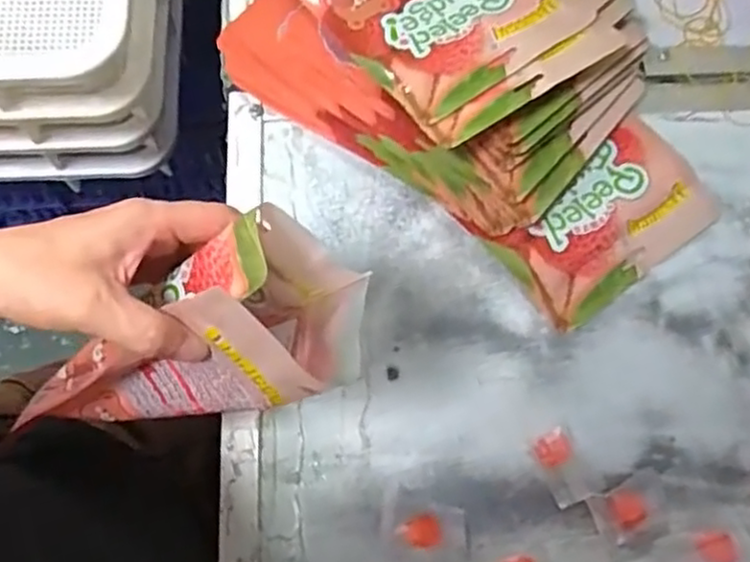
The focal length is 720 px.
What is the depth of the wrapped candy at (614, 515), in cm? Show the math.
Opposite edges: (594, 522), (650, 505)
Actual size ≈ 3.7 cm
Size in the image = sqrt((650 - 594)^2 + (522 - 505)^2) = 59 px
Depth = focal length * actual size / size in the image = 720 * 3.7 / 59 = 45.2 cm
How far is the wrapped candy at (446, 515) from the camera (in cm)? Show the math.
Opposite edges: (380, 509), (469, 542)
Actual size ≈ 5.9 cm
Size in the image = sqrt((469 - 380)^2 + (542 - 509)^2) = 95 px
Depth = focal length * actual size / size in the image = 720 * 5.9 / 95 = 44.7 cm
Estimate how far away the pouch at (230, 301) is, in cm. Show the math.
Opposite edges: (31, 397), (361, 368)
Actual size ≈ 16.3 cm
Size in the image = sqrt((361 - 31)^2 + (397 - 368)^2) = 331 px
Depth = focal length * actual size / size in the image = 720 * 16.3 / 331 = 35.5 cm
